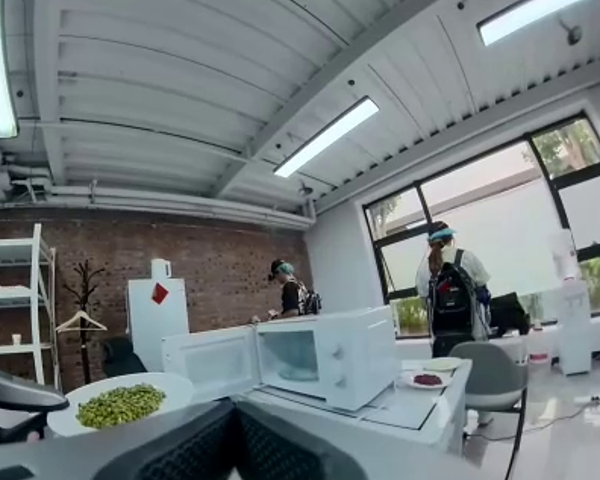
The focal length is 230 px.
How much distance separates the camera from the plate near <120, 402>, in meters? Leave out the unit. 0.13
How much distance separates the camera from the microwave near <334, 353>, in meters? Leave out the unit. 0.50
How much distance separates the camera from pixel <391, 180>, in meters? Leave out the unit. 3.14
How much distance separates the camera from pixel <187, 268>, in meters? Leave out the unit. 2.41
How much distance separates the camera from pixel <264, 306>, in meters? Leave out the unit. 3.00
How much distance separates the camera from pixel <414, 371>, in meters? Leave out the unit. 0.67
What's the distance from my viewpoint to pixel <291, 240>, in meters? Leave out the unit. 3.85
